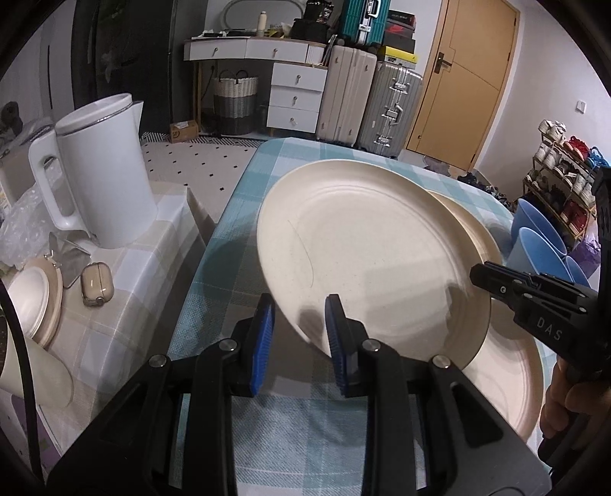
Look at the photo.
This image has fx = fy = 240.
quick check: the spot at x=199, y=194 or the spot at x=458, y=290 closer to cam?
the spot at x=458, y=290
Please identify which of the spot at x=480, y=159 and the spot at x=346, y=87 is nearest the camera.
the spot at x=346, y=87
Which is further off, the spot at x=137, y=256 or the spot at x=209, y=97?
the spot at x=209, y=97
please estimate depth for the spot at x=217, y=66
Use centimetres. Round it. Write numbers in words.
one hundred sixty-three centimetres
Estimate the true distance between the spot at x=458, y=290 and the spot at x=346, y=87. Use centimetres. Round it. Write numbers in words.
one hundred seventy-one centimetres
